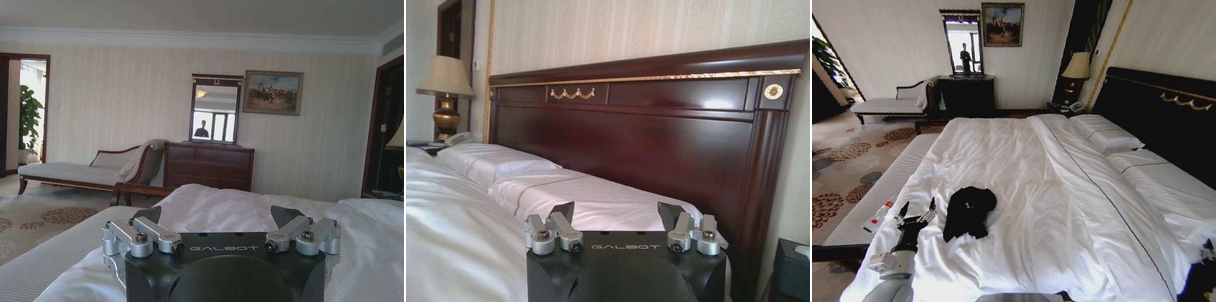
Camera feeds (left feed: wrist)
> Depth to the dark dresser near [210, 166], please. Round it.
3.2 metres.
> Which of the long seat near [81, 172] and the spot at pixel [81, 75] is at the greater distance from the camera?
The spot at pixel [81, 75].
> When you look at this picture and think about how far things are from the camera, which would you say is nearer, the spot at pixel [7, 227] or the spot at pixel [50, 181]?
The spot at pixel [7, 227].
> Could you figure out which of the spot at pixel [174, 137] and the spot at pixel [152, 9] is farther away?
The spot at pixel [174, 137].
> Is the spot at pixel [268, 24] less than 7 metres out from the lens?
Yes.
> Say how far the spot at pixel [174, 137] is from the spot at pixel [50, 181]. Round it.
1.7 metres.
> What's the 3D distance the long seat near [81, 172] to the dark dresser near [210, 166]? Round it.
1.7 metres.
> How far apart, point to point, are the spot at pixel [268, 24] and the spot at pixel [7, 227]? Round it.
3.6 metres.
